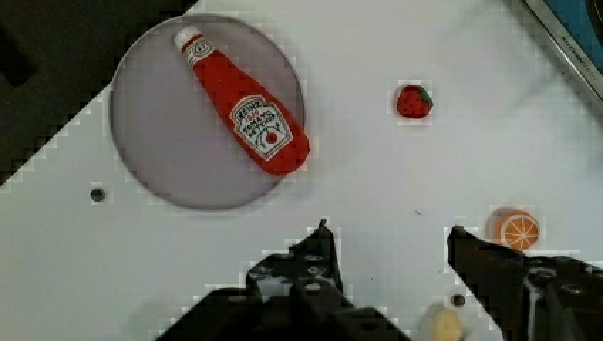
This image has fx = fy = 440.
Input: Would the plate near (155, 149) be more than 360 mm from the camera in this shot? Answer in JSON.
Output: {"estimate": true}
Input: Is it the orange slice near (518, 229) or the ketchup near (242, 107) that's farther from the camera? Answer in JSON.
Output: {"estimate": "orange slice"}
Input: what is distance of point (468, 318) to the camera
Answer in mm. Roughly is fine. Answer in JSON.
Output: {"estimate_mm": 556}
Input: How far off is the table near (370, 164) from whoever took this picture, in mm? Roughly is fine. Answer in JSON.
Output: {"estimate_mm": 560}
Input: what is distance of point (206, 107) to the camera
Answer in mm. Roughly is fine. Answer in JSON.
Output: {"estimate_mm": 529}
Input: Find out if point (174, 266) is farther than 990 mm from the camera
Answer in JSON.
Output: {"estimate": false}
